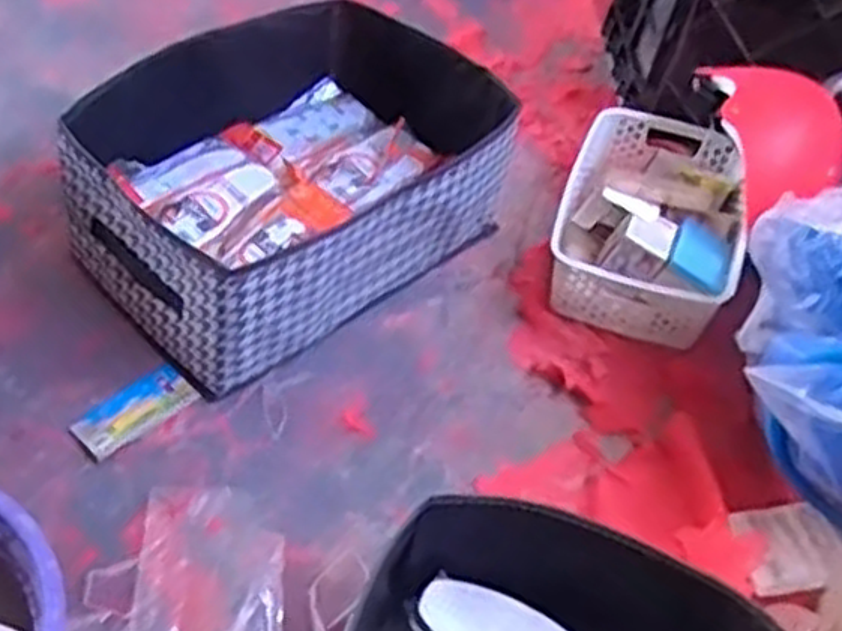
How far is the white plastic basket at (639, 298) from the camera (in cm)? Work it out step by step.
Endpoints: (647, 112), (647, 342)
Actual span ~ 26.7 cm
Span in pixels = 342 - 112 = 230 px
Focal length ~ 1010 px
Depth = focal length * actual span / span in pixels = 1010 * 26.7 / 230 = 117.2 cm
